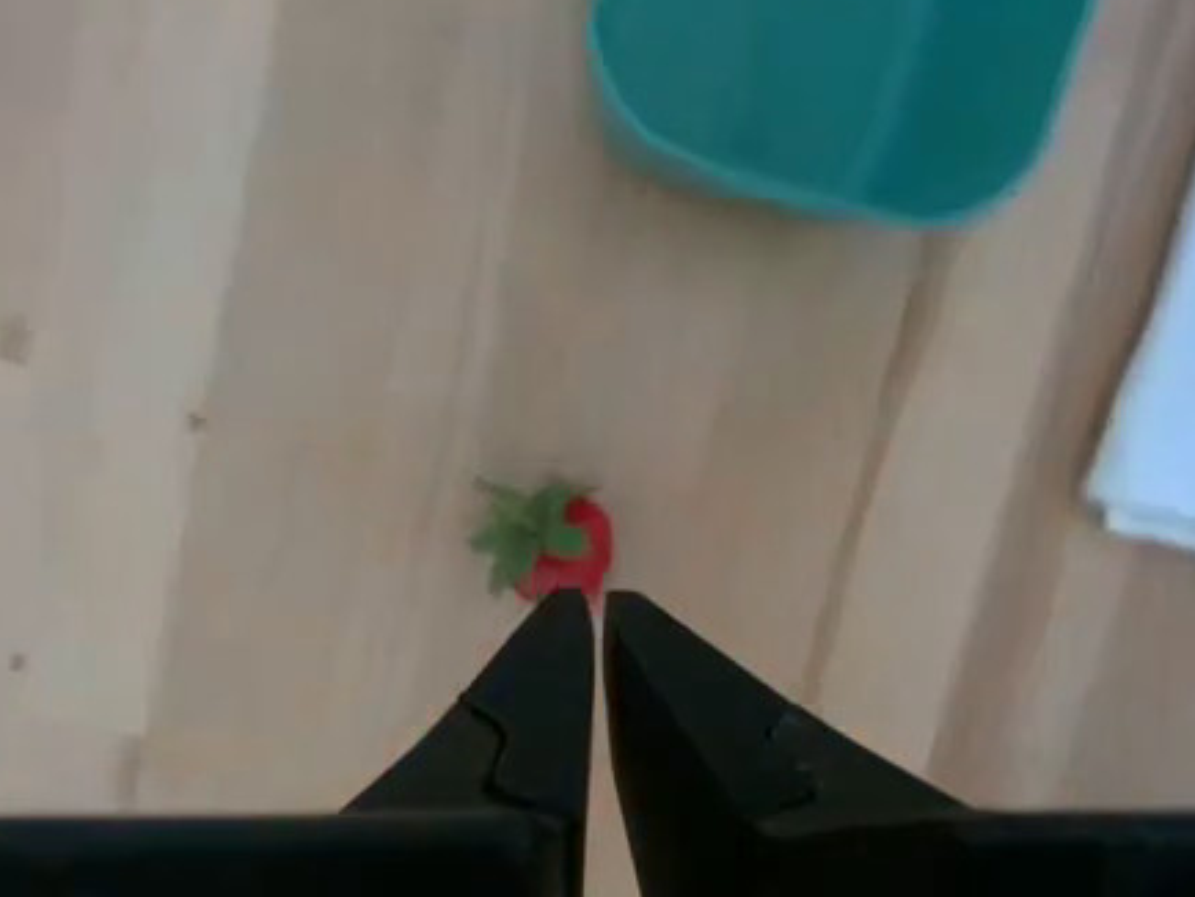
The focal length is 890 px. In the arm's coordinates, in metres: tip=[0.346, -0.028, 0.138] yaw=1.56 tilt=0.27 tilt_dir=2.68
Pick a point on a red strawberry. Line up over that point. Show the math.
Red strawberry: pixel (543, 537)
Where the gripper would land: (503, 503)
Gap right in the image ~ 0.008 m
Gap up in the image ~ -0.007 m
Image right, in the arm's axes = (cos(yaw), sin(yaw)) = (cos(1.56), sin(1.56)) = (0.011, 1.000)
Image up, in the arm's axes = (-sin(yaw), cos(yaw)) = (-1.000, 0.011)
Move = gap right * image right + gap up * image up = 0.008 * (0.011, 1.000) + (-0.007) * (-1.000, 0.011) = (0.007, 0.008) m
Target = tip + move = (0.346, -0.028) + (0.007, 0.008) = (0.353, -0.020) m
Length of the move = sqrt(0.007**2 + 0.008**2) = 0.011 m
Lined up to begin with (within 0.02 m)? 0.011 < 0.02, so yes
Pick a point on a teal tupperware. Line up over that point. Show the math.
Teal tupperware: pixel (830, 97)
Where the gripper would land: (503, 503)
Gap right in the image ~ 0.087 m
Gap up in the image ~ 0.107 m
Image right, in the arm's axes = (cos(yaw), sin(yaw)) = (cos(1.56), sin(1.56)) = (0.011, 1.000)
Image up, in the arm's axes = (-sin(yaw), cos(yaw)) = (-1.000, 0.011)
Move = gap right * image right + gap up * image up = 0.087 * (0.011, 1.000) + 0.107 * (-1.000, 0.011) = (-0.106, 0.088) m
Target = tip + move = (0.346, -0.028) + (-0.106, 0.088) = (0.240, 0.060) m
Length of the move = sqrt((-0.106)**2 + 0.088**2) = 0.138 m
Lined up to begin with (within 0.02 m)? 0.138 >= 0.02, so no
